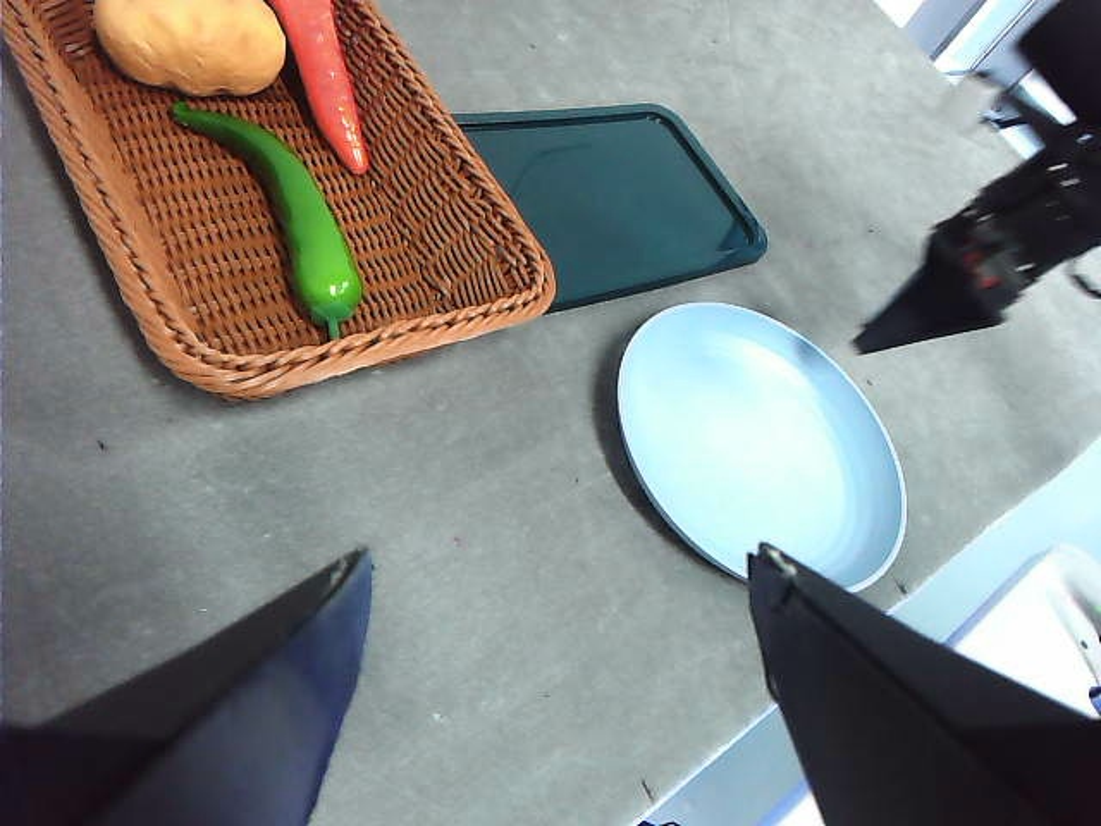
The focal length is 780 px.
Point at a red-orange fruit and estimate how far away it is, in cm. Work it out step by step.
Location: (329, 78)
Edges: (306, 91), (347, 75)
Span in the image = sqrt((347 - 306)^2 + (91 - 75)^2) = 44 px
Physical span: about 2.5 cm
Distance from the camera = focal length * physical span / span in the image = 780 * 2.5 / 44 = 44.3 cm
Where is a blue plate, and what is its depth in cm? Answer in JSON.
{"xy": [757, 437], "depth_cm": 49.5}
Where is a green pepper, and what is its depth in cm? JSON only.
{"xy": [293, 205], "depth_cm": 39.2}
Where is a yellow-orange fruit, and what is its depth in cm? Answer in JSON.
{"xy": [190, 38], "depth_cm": 39.5}
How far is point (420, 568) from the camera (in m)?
0.36
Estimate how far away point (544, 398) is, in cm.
44.1
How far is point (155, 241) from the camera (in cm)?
36.3
